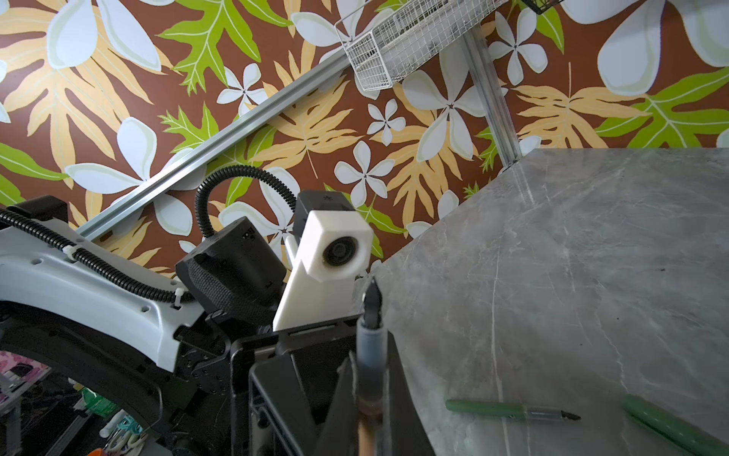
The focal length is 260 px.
> Tell which is farther away: point (93, 276) or point (150, 217). Reply in plain English.
Of point (93, 276) and point (150, 217), the one farther from the camera is point (150, 217).
> Report the depth value at point (292, 409). Measure in inches. Reply in plain English.
Point (292, 409) is at a depth of 4.5 inches.
> What's the z-distance of point (549, 418) from the camera in inches? Reply in plain English.
The distance between the lens and point (549, 418) is 9.3 inches.
> Quick one: depth of point (133, 297) in inches? Reply in plain English.
By my estimate, point (133, 297) is 9.2 inches from the camera.
> how far is point (93, 276) from point (101, 284) in real life
Measure in inches. Reply in plain English.
The distance from point (101, 284) to point (93, 276) is 0.4 inches.
> What's the depth to point (509, 24) in inches? Reply in plain English.
Point (509, 24) lies at roughly 20.5 inches from the camera.
> How far is point (101, 284) from me, looking through this camera in inches? Reply in plain English.
Point (101, 284) sits 9.1 inches from the camera.
